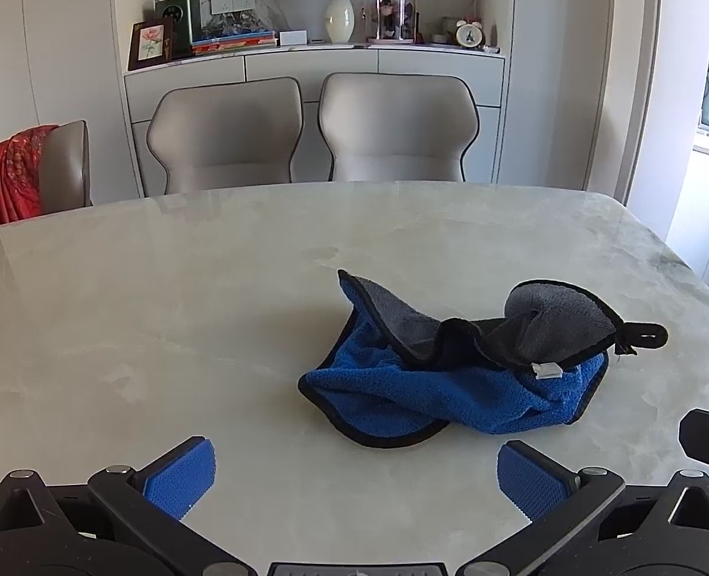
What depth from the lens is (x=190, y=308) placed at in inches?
18.13

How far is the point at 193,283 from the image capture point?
0.501 m

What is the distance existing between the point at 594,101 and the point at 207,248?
145.1 centimetres

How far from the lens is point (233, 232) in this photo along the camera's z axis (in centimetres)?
60.3

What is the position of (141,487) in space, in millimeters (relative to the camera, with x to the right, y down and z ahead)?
(-49, 45, 87)

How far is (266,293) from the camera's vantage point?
48.0 cm

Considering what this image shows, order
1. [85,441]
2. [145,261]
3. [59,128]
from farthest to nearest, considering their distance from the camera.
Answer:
[59,128]
[145,261]
[85,441]

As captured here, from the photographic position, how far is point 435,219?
2.084ft

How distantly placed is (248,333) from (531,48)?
1.370 meters

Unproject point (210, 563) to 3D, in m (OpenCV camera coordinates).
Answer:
(-0.023, 0.043, 0.058)

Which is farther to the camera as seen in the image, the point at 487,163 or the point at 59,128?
the point at 487,163

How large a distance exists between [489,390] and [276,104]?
1.072 meters

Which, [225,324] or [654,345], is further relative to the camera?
[225,324]

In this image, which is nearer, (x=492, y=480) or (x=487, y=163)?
(x=492, y=480)

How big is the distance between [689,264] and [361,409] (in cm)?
202.0

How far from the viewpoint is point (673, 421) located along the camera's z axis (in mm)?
314

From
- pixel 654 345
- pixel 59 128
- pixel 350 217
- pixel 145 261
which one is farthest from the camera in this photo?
pixel 59 128

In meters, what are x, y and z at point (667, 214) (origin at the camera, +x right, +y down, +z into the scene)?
(1.122, -0.299, 1.319)

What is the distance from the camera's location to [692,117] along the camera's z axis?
1.112 metres

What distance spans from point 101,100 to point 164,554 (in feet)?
5.329

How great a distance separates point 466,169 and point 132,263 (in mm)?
1237

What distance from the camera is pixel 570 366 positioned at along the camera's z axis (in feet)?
0.976

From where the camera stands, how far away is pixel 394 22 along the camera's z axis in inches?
55.07
